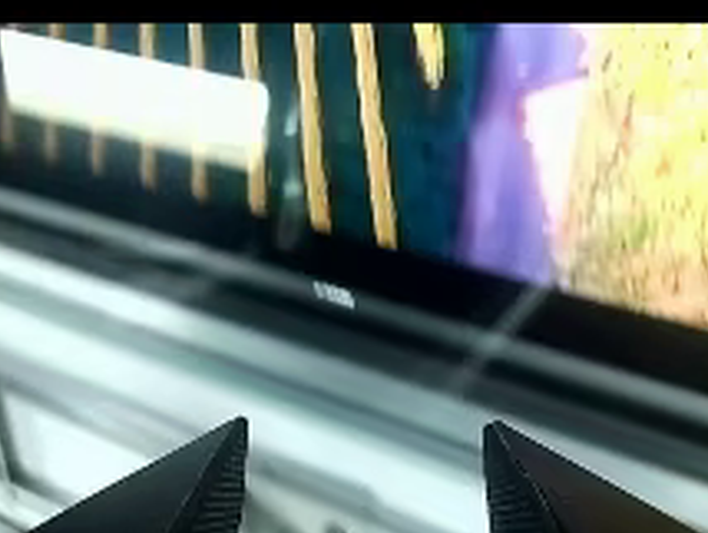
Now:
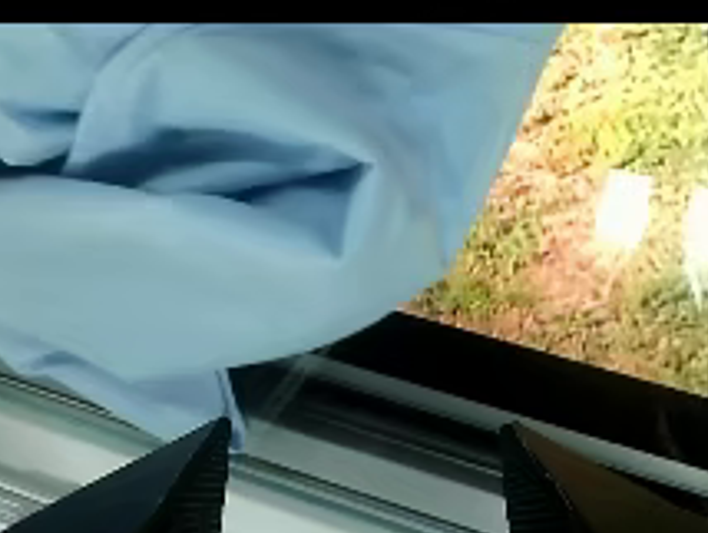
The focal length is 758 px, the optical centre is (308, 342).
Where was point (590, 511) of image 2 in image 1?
on the gripper
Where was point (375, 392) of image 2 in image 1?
[557, 370]
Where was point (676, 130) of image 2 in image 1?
out of view
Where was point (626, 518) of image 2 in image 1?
on the gripper
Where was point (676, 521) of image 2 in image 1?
on the gripper
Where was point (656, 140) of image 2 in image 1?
out of view
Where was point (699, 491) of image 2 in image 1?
out of view
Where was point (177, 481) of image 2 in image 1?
on the gripper
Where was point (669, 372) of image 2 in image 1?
out of view
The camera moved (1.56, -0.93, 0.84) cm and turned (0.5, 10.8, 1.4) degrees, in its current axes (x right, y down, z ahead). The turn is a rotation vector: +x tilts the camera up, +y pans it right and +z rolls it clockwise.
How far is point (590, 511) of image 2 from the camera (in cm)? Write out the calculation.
Same point in image 1: it moves with the camera, so can't triangulate
Depth by eye ≈ 14.0 cm
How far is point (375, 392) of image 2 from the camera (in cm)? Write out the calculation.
Same point in image 1: (557, 370)
Lens distortion: small
Without the rotation = (557, 370) rotated by (-0.5, -10.8, -1.4) degrees = (407, 371)
Shift in x = 407 − 375 = 32 px
Pixels from centre = 407 − 308 = 99 px
Depth = (focal length × move right − pixels from centre × move ahead) ÷ shift = (758 × 1.56 − 99 × 0.84) ÷ 32 = (1182.48 − 83.16) ÷ 32 = 1099.32 ÷ 32 = 34.4 cm
